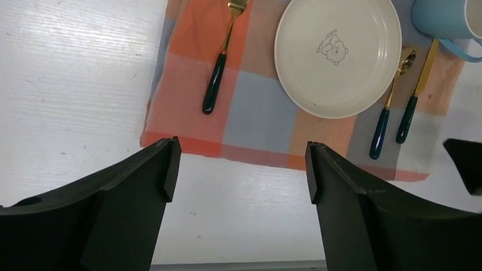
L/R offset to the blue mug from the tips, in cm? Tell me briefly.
Roughly 27 centimetres to the right for the blue mug.
